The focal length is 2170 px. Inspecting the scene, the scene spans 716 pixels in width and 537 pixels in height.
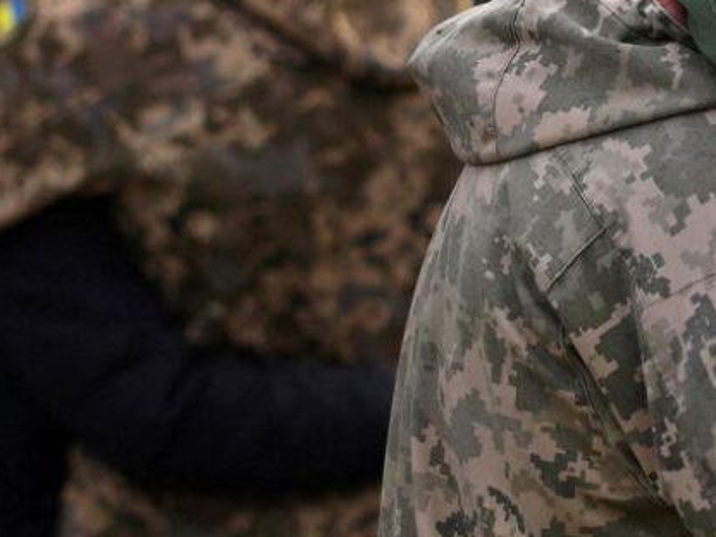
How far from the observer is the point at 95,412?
114 inches

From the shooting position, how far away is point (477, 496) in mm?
1634

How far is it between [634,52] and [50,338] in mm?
1521

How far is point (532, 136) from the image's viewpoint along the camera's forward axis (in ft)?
5.18

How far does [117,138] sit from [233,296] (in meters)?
0.28

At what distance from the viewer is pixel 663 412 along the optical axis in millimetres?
1483

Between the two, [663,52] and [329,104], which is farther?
[329,104]

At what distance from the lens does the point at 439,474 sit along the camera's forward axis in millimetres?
1699

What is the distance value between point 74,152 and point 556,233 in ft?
4.74

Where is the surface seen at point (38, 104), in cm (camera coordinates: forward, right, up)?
(289, -41, 22)

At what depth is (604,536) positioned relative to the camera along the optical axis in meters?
1.58

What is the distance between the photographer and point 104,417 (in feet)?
9.51

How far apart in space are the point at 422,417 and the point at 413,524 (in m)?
0.09

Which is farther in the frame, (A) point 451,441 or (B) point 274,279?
(B) point 274,279

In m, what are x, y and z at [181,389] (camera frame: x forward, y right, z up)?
(2.91, -0.23, -0.16)

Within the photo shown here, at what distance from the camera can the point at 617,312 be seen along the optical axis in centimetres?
152

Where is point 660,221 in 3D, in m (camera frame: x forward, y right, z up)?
(1.50, 0.21, 0.03)

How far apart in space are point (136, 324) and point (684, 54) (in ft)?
4.90

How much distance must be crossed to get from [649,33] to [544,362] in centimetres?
26

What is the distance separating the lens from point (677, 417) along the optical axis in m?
1.47
